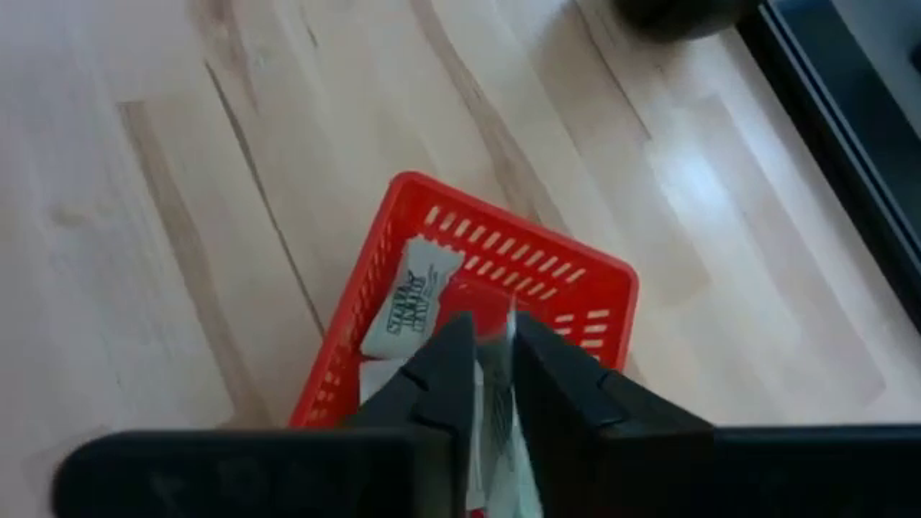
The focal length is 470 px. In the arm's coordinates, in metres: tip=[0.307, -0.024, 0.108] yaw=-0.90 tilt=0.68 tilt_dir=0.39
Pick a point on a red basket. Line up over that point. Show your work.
Red basket: at (569, 281)
Going straight down, the gripper lands at: (426, 367)
Error right in the picture ~ 0.060 m
Error up in the picture ~ 0.038 m
Picture right, in the arm's axes = (cos(yaw), sin(yaw)) = (cos(-0.90), sin(-0.90)) = (0.622, -0.783)
Picture up, in the arm's axes = (-sin(yaw), cos(yaw)) = (0.783, 0.622)
Move = error right * picture right + error up * picture up = 0.060 * (0.622, -0.783) + 0.038 * (0.783, 0.622) = (0.067, -0.023) m
Goal = tip + move = (0.307, -0.024) + (0.067, -0.023) = (0.374, -0.047) m
Distance to move = sqrt(0.067**2 + (-0.023)**2) = 0.071 m
Lined up before the move (within 0.02 m)? 0.071 >= 0.02, so no
